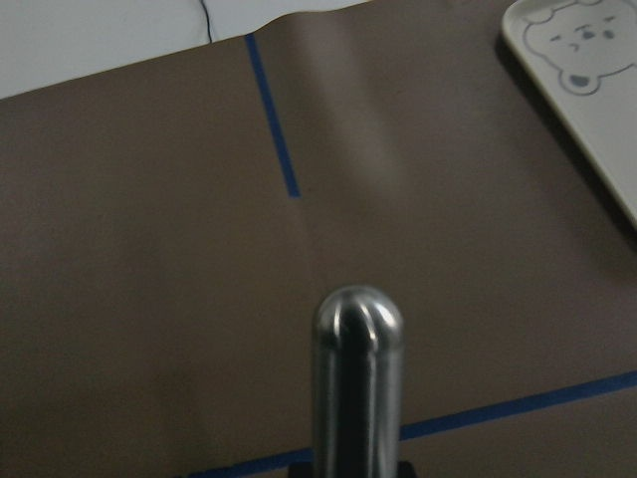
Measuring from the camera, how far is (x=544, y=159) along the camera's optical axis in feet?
1.133

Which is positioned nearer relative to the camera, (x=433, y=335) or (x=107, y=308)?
(x=433, y=335)

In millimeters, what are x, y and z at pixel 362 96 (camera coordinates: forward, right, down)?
(379, 36, -119)

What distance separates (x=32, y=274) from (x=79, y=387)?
103mm

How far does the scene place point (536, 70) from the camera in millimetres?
367

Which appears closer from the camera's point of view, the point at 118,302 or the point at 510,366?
the point at 510,366

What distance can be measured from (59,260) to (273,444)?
0.226 m

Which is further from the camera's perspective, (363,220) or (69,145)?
(69,145)

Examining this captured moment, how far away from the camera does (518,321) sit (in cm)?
32.0

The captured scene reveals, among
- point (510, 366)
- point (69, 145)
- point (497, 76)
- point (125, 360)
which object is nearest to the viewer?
point (510, 366)

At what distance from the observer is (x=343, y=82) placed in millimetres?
384

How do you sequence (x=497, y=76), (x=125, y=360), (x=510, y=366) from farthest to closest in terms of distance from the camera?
(x=497, y=76), (x=125, y=360), (x=510, y=366)

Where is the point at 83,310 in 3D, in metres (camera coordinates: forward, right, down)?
(0.361, -0.184, 0.053)

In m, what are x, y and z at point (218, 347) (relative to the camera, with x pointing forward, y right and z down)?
(0.339, -0.073, 0.077)

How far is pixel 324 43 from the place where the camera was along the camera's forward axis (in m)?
0.396

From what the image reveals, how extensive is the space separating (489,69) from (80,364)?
0.395m

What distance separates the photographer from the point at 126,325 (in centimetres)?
35.3

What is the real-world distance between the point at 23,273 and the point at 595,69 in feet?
1.595

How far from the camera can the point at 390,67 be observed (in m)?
0.383

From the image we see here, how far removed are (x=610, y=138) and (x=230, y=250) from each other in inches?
11.70

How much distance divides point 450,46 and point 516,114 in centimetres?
8.0

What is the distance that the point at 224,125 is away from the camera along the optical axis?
387 millimetres

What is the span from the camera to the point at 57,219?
384mm
